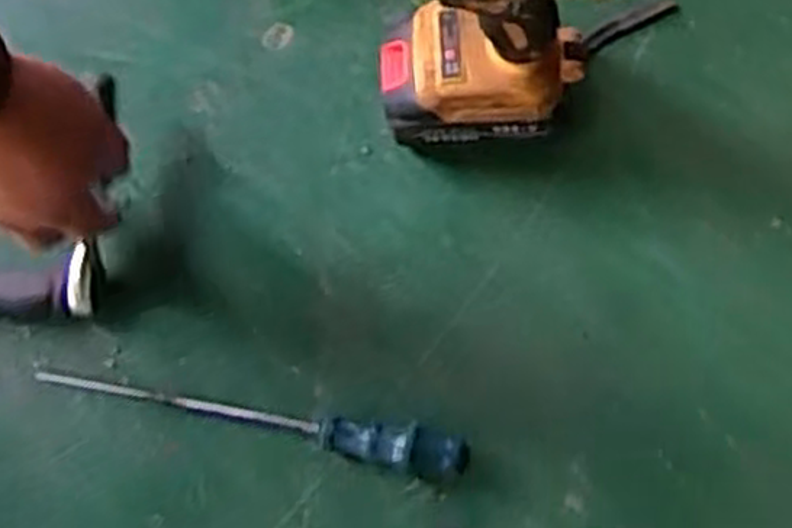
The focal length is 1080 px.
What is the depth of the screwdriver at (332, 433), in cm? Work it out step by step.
Edges: (36, 369), (458, 478)
Physical size across the view ≈ 25.9 cm
Apparent size = √((458 - 36)² + (478 - 369)²) = 436 px
Depth = focal length × physical size / apparent size = 1080 × 25.9 / 436 = 64.2 cm
